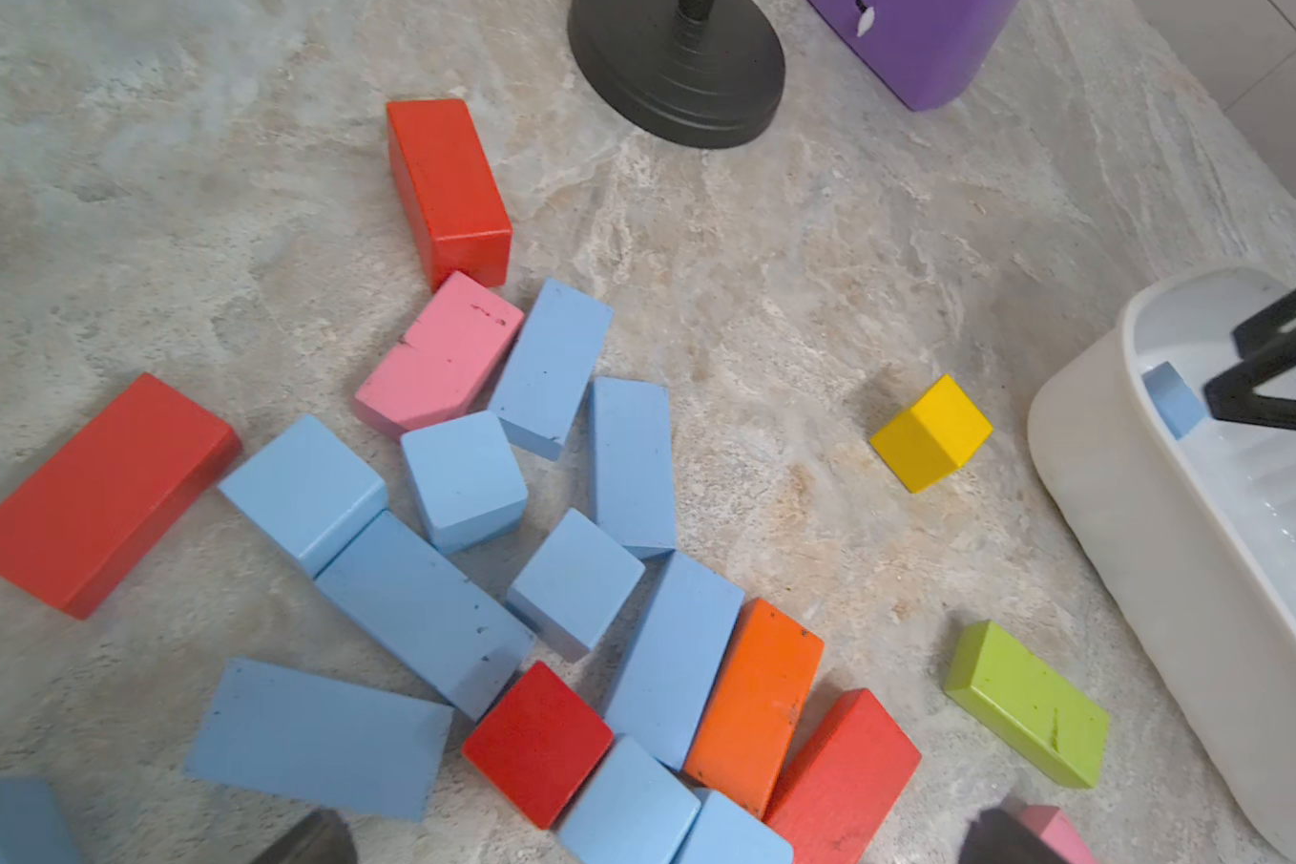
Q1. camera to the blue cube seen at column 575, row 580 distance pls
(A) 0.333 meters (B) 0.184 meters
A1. B

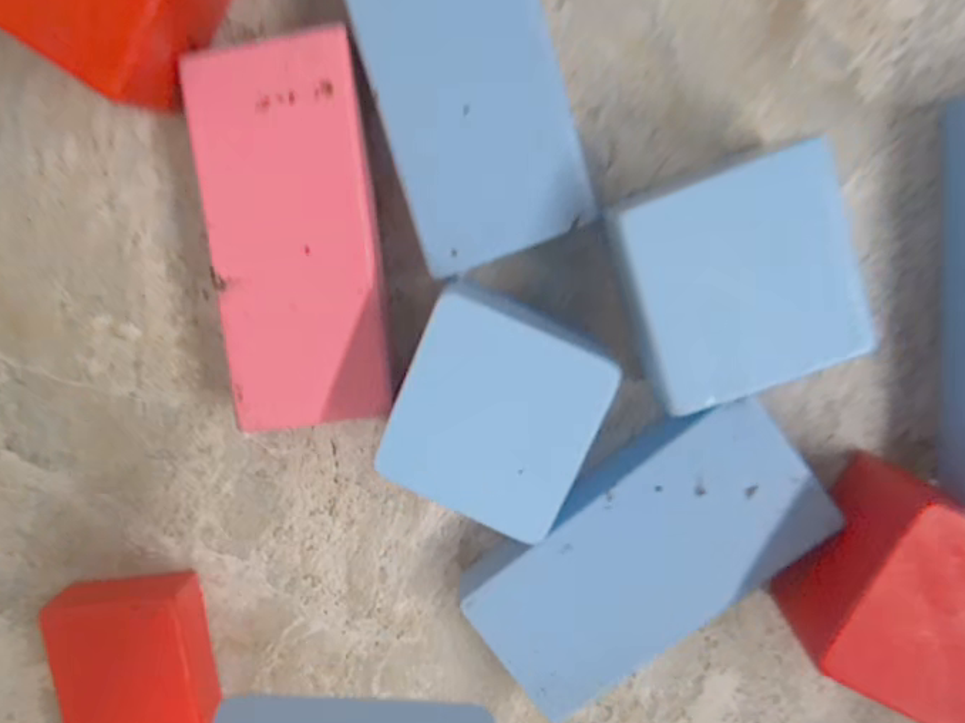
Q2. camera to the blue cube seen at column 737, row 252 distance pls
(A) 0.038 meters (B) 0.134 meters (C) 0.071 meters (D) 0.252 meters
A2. B

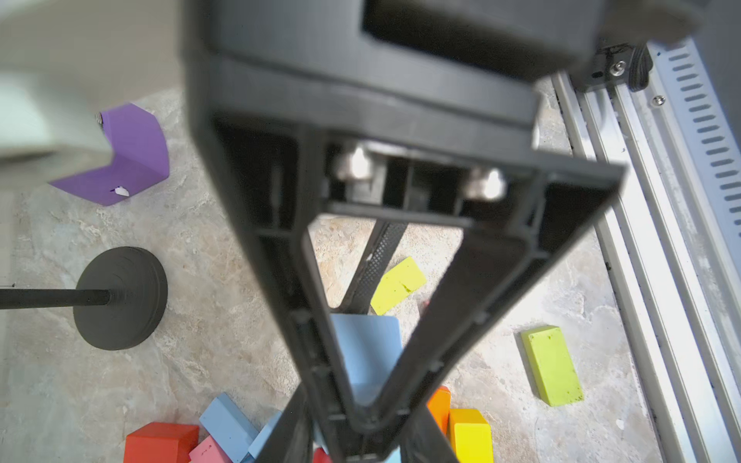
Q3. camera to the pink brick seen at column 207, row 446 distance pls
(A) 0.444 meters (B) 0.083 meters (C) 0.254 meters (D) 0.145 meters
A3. C

